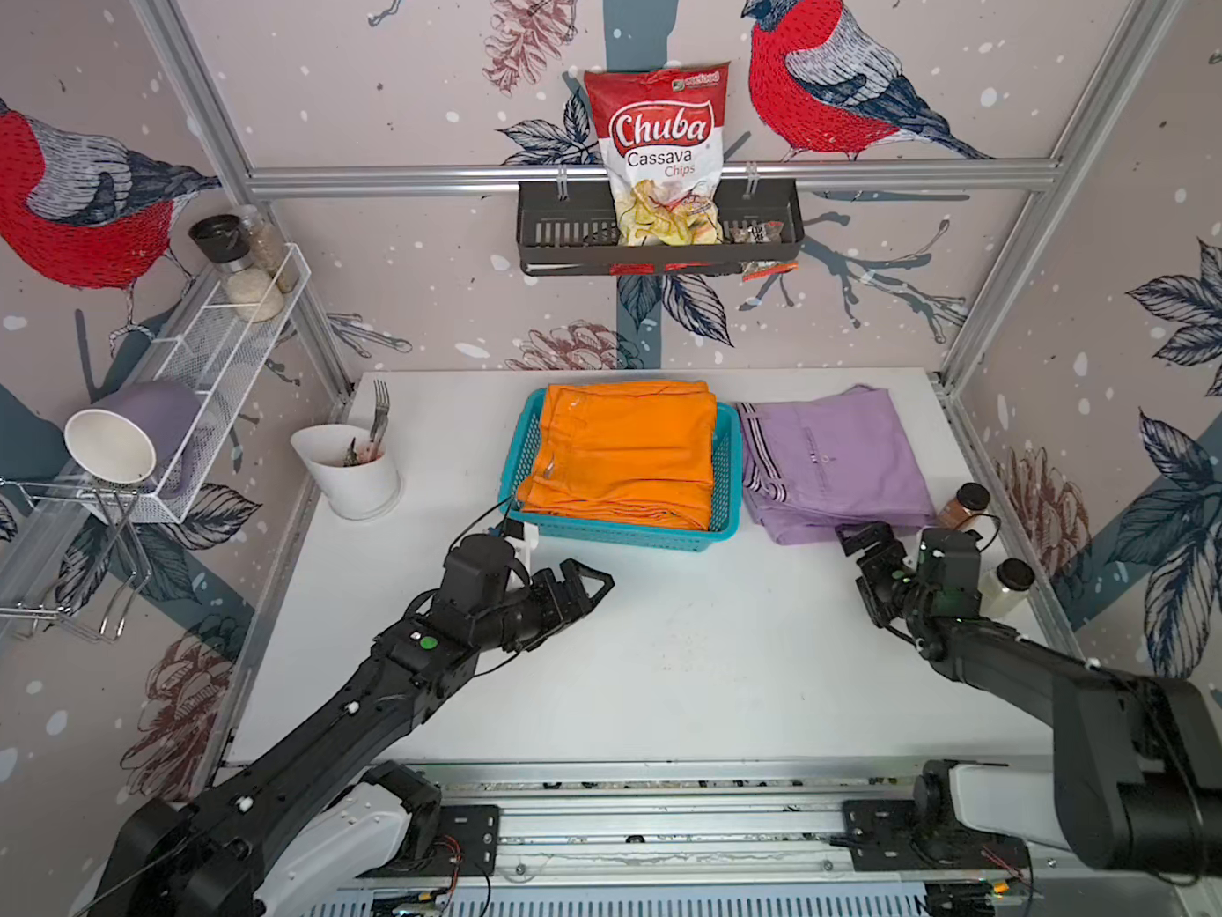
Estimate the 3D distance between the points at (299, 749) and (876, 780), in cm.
68.9
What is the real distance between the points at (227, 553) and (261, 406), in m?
0.234
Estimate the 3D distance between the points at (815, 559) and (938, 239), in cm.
58.0
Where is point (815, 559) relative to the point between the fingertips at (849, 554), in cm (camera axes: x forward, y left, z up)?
7.0, 2.7, -2.2
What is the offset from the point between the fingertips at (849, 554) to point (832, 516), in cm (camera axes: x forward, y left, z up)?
9.8, -0.9, 4.2
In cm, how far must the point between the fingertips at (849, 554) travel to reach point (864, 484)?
16.1
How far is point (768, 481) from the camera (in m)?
1.040
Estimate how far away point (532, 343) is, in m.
1.230
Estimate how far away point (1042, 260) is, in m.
1.032
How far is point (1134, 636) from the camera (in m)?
0.849
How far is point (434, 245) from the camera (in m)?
1.082
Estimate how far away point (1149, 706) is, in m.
0.481
